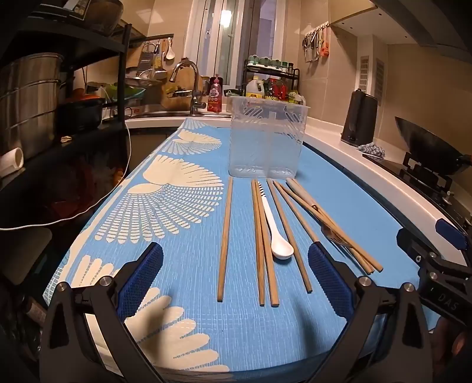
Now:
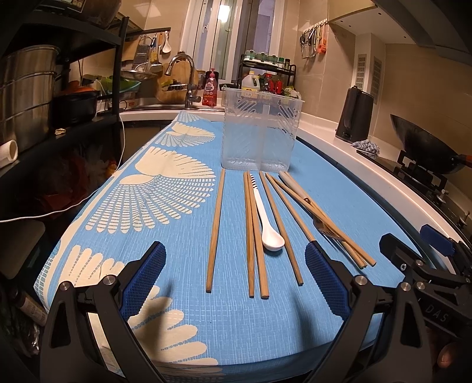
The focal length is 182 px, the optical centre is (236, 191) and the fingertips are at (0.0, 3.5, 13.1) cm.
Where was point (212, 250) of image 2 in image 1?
[222, 260]
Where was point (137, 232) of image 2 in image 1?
[147, 242]
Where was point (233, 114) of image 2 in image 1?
[239, 120]
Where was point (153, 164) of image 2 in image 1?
[161, 172]
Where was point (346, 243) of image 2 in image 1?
[354, 249]
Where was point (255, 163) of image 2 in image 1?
[263, 171]
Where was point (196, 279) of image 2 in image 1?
[208, 288]
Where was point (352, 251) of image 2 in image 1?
[359, 257]
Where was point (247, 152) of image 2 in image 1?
[255, 159]
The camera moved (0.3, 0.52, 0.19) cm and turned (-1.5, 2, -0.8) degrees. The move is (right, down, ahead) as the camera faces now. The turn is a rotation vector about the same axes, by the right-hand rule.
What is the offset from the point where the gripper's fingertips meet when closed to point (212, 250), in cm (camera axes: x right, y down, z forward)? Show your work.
Same point in image 1: (222, 260)
Lens distortion: small
With the camera's turn undone = (222, 260) rotated by (1.5, -2, 0.8) degrees = (215, 255)
Disparity in y = 255 - 250 = 5 px, too small to triangulate
Depth ≈ 16.7 cm
Right of the camera ≈ -2.3 cm
Down from the camera ≈ 5.7 cm
From the fingertips = (right, down, depth) - fingertips = (-2.3, 5.7, 16.7) - (0.0, 3.5, 13.1) = (-2.3, 2.2, 3.6) cm
Between the fingers? no
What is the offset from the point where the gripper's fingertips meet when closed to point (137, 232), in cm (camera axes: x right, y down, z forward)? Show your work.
Same point in image 1: (147, 242)
Lens distortion: too large to triangulate
Depth ≈ 17.2 cm
Right of the camera ≈ -10.7 cm
Down from the camera ≈ 4.3 cm
From the fingertips = (right, down, depth) - fingertips = (-10.7, 4.3, 17.2) - (0.0, 3.5, 13.1) = (-10.7, 0.8, 4.1) cm
Between the fingers? no
